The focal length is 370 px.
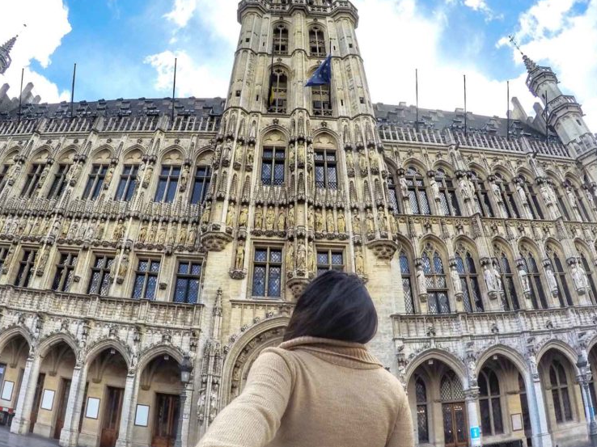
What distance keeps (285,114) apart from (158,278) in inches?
431

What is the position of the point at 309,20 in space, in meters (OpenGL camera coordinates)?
(0.65, 13.66, -25.14)

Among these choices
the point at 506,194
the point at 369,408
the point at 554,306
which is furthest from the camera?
the point at 506,194

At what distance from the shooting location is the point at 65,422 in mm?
13410

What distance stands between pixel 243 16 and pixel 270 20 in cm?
188

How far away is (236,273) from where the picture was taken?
601 inches

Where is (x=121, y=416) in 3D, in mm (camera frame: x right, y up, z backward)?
(-6832, -7439, -13752)

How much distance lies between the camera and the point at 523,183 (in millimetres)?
23586

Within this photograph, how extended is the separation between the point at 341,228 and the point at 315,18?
53.2ft

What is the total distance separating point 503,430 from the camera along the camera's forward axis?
55.1ft

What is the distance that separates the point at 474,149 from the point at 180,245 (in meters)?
18.7

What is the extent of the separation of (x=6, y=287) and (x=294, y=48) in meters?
20.4

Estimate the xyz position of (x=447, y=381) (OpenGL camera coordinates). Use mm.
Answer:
(6475, -6948, -16724)

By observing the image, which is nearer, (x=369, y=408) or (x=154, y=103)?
(x=369, y=408)

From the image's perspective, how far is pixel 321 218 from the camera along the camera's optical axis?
17422 millimetres

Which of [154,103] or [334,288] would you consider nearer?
[334,288]

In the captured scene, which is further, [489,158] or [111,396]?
[489,158]

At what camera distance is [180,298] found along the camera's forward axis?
54.8ft

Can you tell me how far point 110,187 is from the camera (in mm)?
19450

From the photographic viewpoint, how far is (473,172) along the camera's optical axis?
23.5 metres

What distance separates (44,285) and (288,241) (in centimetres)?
1162

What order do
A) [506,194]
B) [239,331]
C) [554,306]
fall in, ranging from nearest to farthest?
[239,331]
[554,306]
[506,194]

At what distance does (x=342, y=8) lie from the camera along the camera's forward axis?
24.9m
